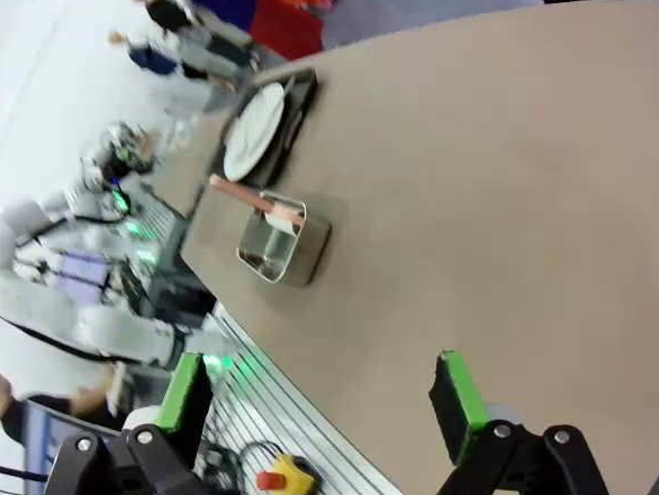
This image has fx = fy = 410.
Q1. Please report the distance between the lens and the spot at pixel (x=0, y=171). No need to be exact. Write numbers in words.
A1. three thousand two hundred thirty-five millimetres

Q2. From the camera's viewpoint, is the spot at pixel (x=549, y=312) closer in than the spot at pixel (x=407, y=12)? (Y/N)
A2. Y

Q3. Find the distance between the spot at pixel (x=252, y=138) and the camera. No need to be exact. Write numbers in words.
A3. nine hundred forty-four millimetres

